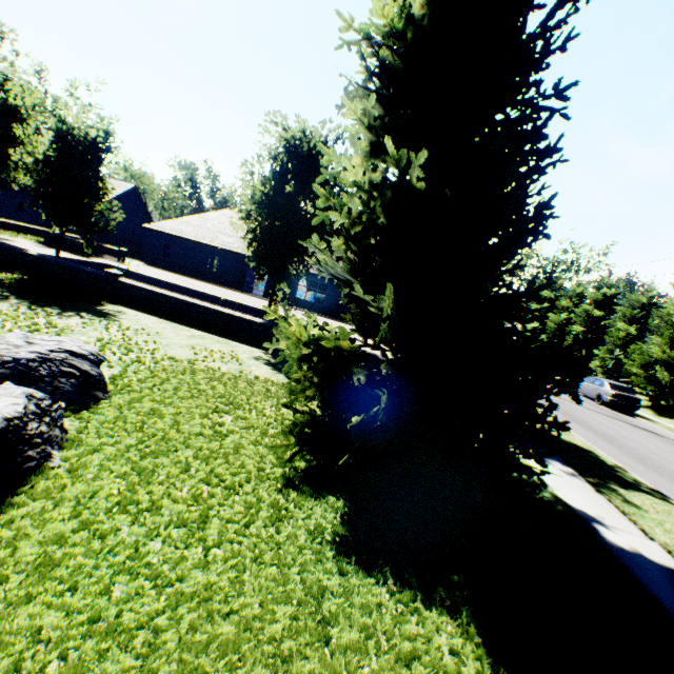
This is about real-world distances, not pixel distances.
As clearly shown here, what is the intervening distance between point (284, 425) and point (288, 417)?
0.45 m

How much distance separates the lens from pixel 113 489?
3.19 metres

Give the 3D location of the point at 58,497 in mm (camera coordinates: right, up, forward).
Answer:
(-2485, -1432, 3006)

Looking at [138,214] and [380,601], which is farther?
[138,214]

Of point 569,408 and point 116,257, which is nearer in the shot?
point 569,408

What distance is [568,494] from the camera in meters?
5.99

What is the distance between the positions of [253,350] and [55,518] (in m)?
7.77

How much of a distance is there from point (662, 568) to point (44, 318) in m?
12.1

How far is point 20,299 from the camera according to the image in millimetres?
8859

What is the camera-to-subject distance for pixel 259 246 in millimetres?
11977

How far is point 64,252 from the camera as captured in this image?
2295 cm

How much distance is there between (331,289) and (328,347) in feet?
87.7

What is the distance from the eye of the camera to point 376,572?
3100 mm

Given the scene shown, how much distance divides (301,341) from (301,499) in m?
1.86

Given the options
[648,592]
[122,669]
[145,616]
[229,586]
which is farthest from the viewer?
[648,592]

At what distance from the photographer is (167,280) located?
74.8 feet

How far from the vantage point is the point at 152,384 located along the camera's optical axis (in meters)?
5.78

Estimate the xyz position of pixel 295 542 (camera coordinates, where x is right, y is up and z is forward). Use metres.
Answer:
(-0.39, -1.95, 3.20)

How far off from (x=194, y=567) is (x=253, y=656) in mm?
830

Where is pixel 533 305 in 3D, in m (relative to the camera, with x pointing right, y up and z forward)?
(26.88, 4.25, 46.12)

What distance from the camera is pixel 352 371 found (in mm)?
5168

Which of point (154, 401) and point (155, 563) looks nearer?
point (155, 563)

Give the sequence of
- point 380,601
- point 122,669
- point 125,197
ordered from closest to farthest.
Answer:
point 122,669 → point 380,601 → point 125,197
